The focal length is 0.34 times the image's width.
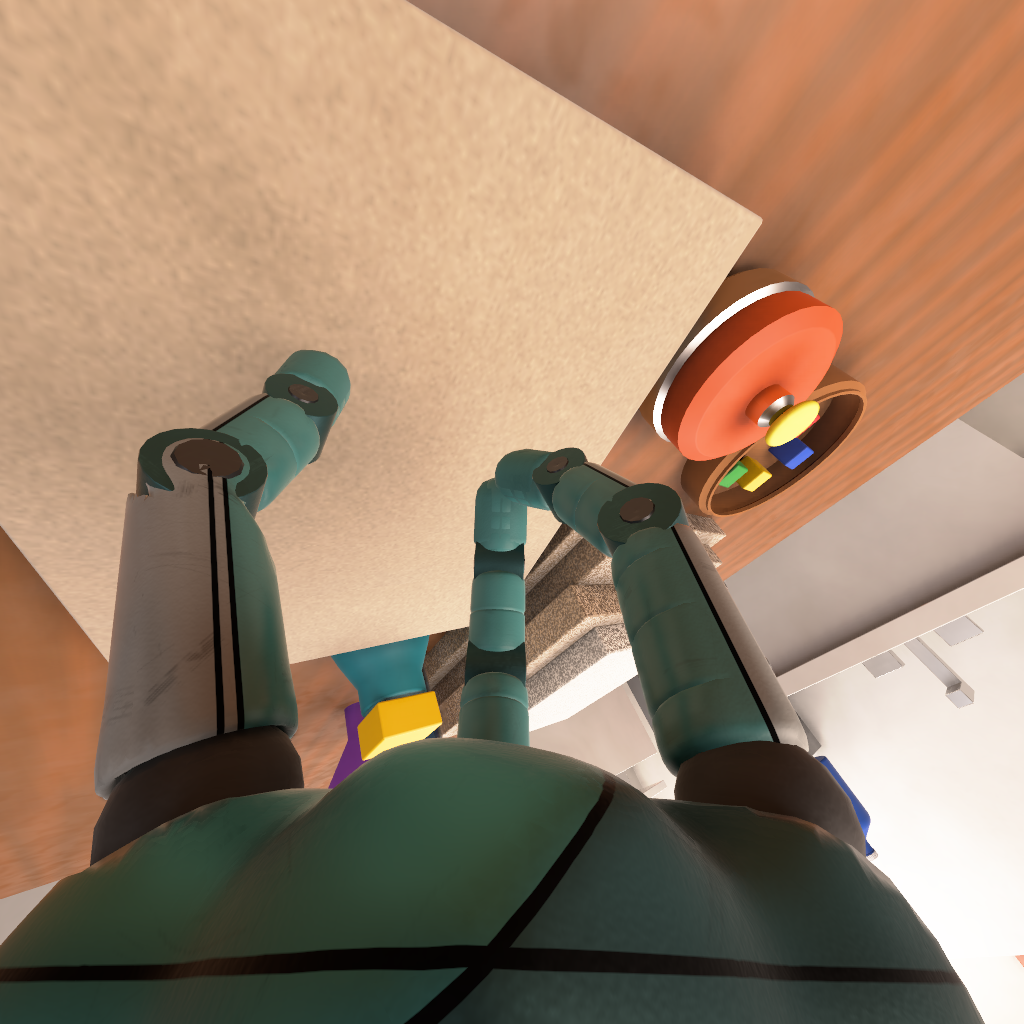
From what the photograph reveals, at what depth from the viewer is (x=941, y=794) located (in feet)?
5.090

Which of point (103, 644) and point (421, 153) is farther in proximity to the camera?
point (103, 644)

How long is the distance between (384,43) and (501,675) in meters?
0.165

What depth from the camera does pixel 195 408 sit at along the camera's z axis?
0.142m

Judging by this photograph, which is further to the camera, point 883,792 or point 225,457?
point 883,792

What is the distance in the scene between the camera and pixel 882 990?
3.0 cm

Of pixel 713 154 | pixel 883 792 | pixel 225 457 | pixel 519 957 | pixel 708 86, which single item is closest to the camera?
pixel 519 957

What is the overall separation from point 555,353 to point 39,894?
8.543ft

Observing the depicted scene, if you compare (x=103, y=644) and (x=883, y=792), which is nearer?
(x=103, y=644)

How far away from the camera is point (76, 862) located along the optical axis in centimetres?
62.6

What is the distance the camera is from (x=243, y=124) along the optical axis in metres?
0.097

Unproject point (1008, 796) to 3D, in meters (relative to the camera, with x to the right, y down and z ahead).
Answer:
(1.808, 1.036, 1.430)

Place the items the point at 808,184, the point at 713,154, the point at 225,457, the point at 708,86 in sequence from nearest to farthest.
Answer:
the point at 225,457
the point at 708,86
the point at 713,154
the point at 808,184

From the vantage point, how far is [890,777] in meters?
1.663

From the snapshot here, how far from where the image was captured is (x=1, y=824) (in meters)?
0.426

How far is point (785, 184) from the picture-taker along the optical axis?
0.205 metres

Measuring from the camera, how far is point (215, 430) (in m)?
0.076

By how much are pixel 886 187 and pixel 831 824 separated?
34.6 cm

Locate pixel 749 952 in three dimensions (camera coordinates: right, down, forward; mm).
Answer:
(16, 30, 27)

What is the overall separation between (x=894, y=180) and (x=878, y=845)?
2540 millimetres

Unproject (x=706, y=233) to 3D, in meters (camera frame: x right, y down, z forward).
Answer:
(0.082, -0.117, 0.165)

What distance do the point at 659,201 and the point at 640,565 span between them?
150 millimetres

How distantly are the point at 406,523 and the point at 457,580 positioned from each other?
0.092m
